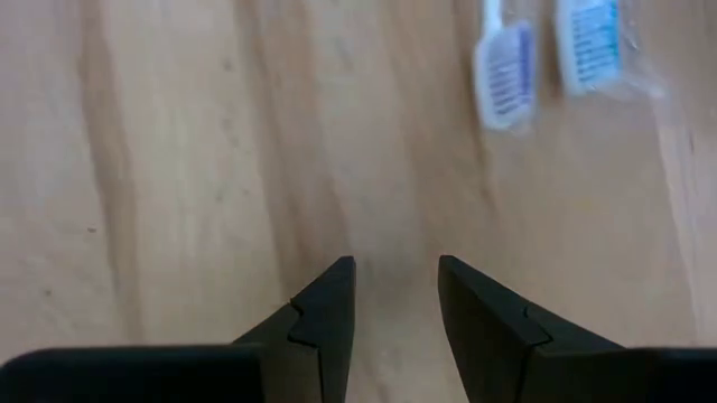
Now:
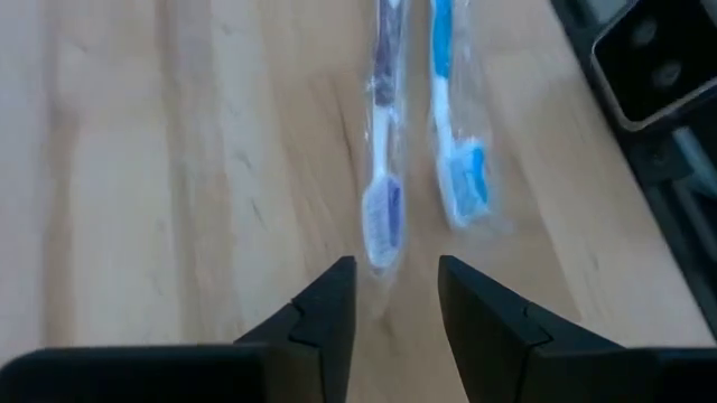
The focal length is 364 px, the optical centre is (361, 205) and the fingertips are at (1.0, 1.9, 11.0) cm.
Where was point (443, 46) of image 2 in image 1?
out of view
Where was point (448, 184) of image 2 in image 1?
[569, 43]
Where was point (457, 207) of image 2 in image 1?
[576, 72]
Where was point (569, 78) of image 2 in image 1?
out of view
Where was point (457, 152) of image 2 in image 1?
[585, 5]
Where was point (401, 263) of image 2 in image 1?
[527, 125]
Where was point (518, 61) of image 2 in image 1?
out of view
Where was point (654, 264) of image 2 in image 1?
out of view
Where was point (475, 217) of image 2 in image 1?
[595, 85]
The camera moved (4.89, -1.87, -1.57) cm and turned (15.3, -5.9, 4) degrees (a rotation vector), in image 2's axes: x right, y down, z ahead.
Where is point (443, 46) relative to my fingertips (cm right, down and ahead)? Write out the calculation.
Same point in image 1: out of view, so can't triangulate
Depth ≈ 15.9 cm
Right of the camera = (x − centre x) × depth / focal length = (443 − 361) × 15.9 / 364 = 3.6 cm
Down from the camera = (y − centre y) × depth / focal length = (46 − 205) × 15.9 / 364 = -6.9 cm
From the fingertips = (right, down, depth) − fingertips = (3.6, -6.9, 15.9) − (1.0, 1.9, 11.0) = (2.6, -8.8, 4.9) cm
Between the fingers? no
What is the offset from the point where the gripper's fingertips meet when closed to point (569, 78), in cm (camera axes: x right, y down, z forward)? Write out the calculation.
Same point in image 1: out of view, so can't triangulate
Depth ≈ 16.3 cm
Right of the camera = (x − centre x) × depth / focal length = (569 − 361) × 16.3 / 364 = 9.3 cm
Down from the camera = (y − centre y) × depth / focal length = (78 − 205) × 16.3 / 364 = -5.7 cm
From the fingertips = (right, down, depth) − fingertips = (9.3, -5.7, 16.3) − (1.0, 1.9, 11.0) = (8.3, -7.6, 5.3) cm
Between the fingers? no
